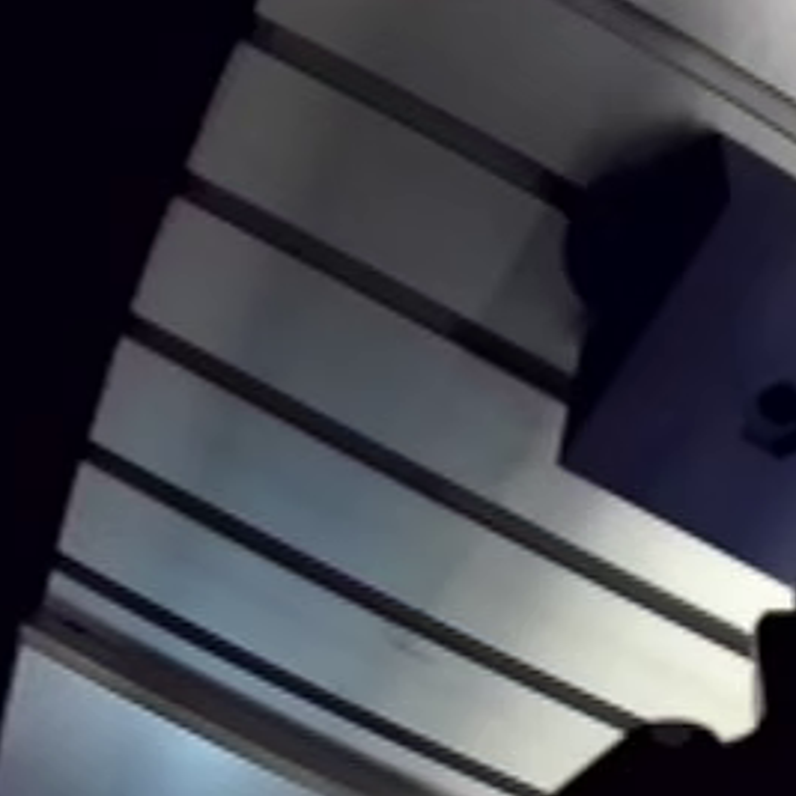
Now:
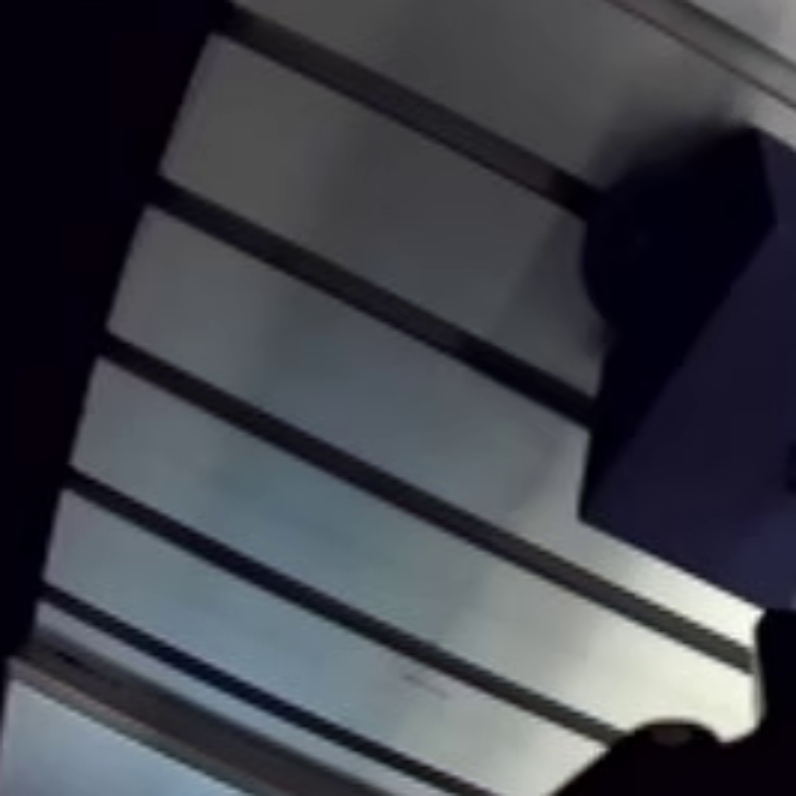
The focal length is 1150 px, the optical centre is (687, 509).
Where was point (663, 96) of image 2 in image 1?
[637, 104]
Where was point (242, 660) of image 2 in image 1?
[242, 627]
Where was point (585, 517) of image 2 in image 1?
[560, 471]
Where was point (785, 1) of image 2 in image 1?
[745, 19]
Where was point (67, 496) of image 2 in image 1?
[84, 467]
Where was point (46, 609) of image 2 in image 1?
[59, 579]
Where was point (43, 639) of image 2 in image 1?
[53, 609]
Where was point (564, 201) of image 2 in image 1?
[550, 197]
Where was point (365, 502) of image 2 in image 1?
[362, 474]
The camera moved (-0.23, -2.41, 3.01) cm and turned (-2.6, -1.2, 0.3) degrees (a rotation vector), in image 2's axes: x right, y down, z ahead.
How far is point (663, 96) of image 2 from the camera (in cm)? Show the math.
In image 1: (637, 104)
Lens distortion: too large to triangulate
Depth by eye ~ 25.4 cm
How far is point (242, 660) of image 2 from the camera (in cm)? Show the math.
In image 1: (242, 627)
Lens distortion: too large to triangulate
Depth by eye ~ 34.8 cm
